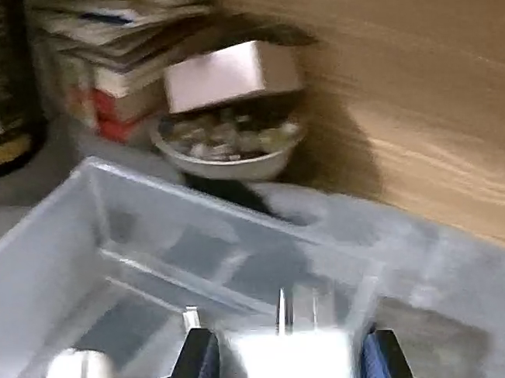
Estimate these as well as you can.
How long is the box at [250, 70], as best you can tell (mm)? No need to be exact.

94 mm

